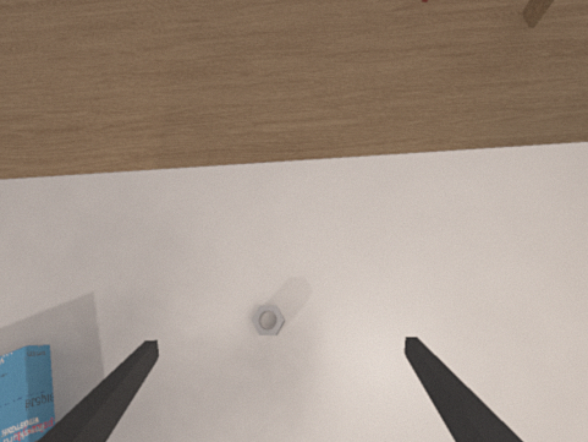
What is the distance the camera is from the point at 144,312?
0.892 feet

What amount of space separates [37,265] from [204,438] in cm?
25.1

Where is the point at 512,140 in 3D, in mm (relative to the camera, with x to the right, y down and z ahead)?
(1002, -364, 1308)

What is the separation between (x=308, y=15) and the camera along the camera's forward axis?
1.715 metres

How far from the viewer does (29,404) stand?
0.226m

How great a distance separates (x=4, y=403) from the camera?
0.225m

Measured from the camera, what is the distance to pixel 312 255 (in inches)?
11.20

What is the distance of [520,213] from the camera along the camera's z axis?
289 millimetres

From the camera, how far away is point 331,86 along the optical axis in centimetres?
149.4

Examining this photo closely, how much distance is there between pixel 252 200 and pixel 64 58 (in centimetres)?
215.0

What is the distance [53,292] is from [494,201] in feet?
1.529

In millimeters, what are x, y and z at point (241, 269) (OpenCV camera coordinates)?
(-53, 51, 283)

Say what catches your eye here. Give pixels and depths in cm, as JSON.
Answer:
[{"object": "nut", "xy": [260, 314], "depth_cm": 25.3}]

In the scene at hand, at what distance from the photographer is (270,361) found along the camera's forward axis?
0.249 meters
